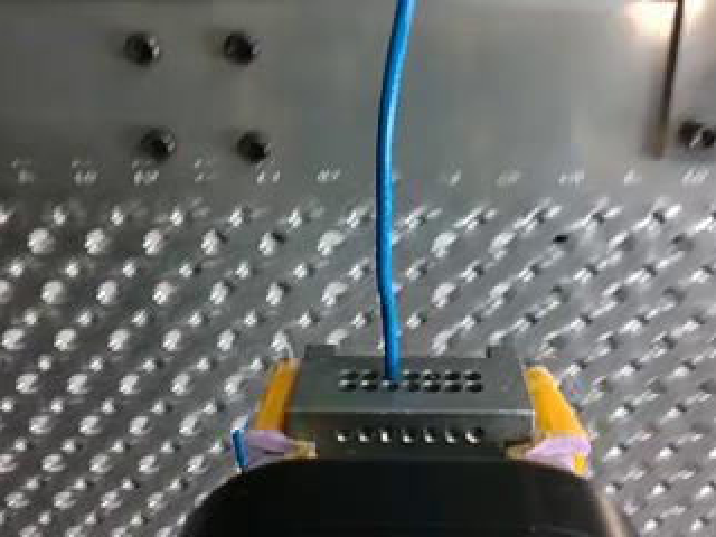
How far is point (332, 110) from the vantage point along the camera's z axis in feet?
0.707

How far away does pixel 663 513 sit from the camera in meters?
0.276

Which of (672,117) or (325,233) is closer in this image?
(672,117)

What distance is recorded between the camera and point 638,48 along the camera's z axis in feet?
0.657

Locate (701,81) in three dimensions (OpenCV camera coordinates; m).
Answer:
(0.104, -0.057, 0.200)

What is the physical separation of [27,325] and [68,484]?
3.02 inches

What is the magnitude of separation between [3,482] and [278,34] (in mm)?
220

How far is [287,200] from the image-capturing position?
229 millimetres

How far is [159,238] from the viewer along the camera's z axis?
0.239m

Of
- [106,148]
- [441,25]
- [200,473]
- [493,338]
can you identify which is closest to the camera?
[441,25]

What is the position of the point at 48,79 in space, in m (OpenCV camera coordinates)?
(-0.096, -0.058, 0.219)

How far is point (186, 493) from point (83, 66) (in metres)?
0.173

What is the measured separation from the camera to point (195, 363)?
10.22 inches

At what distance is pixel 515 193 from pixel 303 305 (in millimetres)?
85

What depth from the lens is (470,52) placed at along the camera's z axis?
205mm

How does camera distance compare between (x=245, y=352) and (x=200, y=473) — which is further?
(x=200, y=473)

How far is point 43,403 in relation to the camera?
0.273 m
